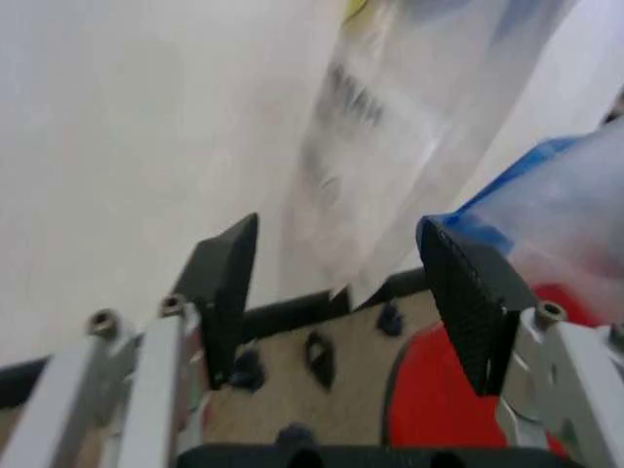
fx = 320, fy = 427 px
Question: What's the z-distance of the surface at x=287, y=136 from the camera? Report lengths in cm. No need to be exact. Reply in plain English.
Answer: The distance between the lens and the surface at x=287, y=136 is 33 cm.

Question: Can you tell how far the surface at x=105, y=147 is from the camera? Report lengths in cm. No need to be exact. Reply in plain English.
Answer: The surface at x=105, y=147 has a depth from the camera of 27 cm.

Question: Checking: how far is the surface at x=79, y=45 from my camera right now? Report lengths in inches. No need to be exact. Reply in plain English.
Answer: In camera coordinates, the surface at x=79, y=45 has a depth of 9 in.

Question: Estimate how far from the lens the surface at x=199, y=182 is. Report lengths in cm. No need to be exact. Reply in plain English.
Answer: The surface at x=199, y=182 lies at roughly 32 cm from the camera.

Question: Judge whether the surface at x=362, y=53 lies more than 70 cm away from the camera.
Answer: No.

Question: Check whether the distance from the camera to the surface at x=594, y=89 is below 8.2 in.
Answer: No.

